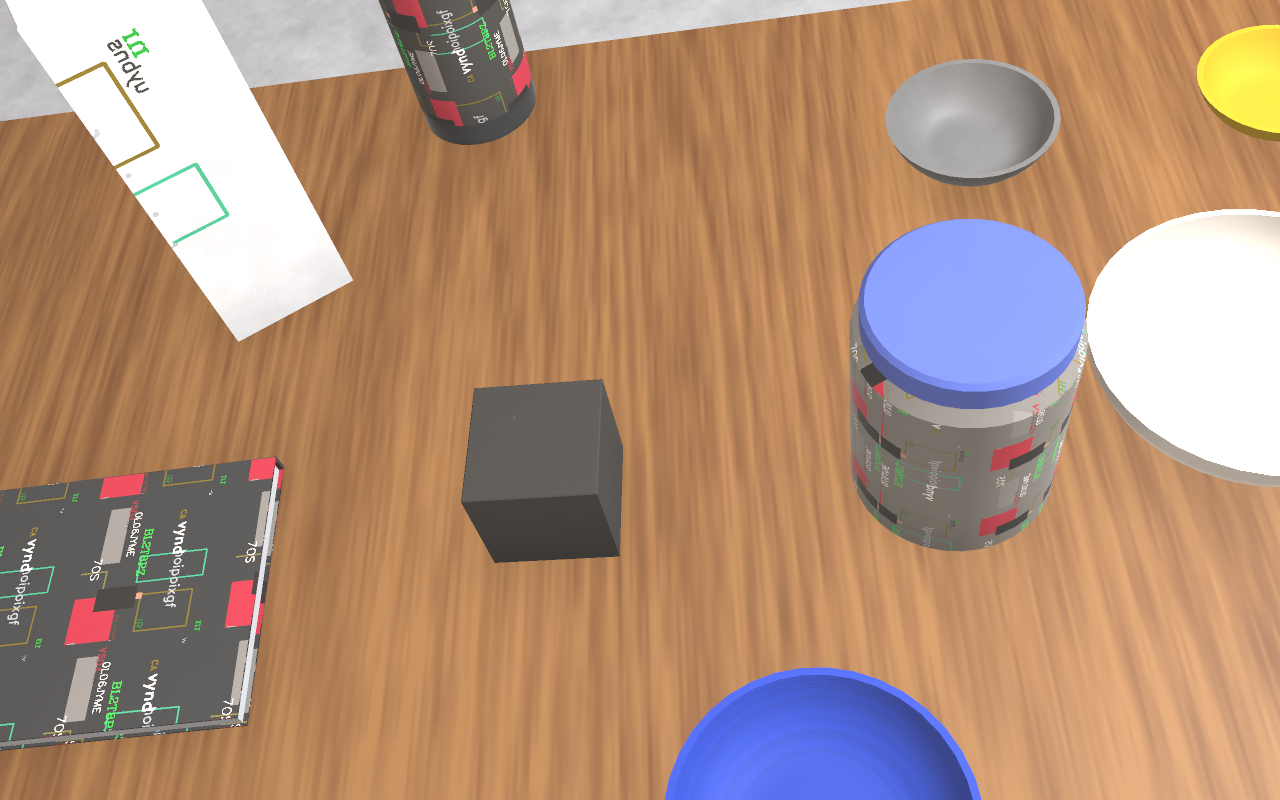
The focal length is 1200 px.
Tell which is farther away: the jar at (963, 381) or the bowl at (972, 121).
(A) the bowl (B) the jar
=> (A) the bowl
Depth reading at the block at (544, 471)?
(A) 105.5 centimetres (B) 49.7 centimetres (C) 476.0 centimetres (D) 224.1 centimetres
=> (B) 49.7 centimetres
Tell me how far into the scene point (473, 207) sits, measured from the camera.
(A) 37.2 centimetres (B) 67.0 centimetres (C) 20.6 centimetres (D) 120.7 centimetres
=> (B) 67.0 centimetres
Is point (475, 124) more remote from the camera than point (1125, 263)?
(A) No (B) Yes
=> (B) Yes
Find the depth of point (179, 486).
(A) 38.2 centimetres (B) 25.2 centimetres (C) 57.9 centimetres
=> (C) 57.9 centimetres
